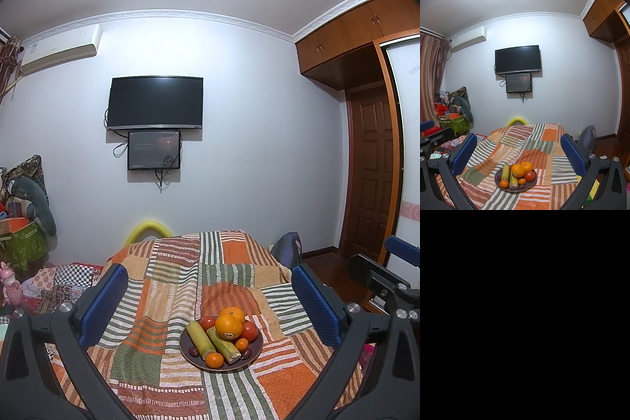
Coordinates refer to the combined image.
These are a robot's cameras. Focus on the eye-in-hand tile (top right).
the striped patchwork cloth at <537, 145> depth value - 65 centimetres.
the spot at pixel <476, 128> depth value - 173 centimetres.
the spot at pixel <502, 93> z distance from camera - 159 centimetres.
more remote of the spot at pixel <469, 180> and the spot at pixel <472, 85> - The spot at pixel <472, 85>.
camera range to the spot at pixel <577, 132> - 154 centimetres.
camera-to-spot at pixel <523, 55> distance - 140 centimetres.
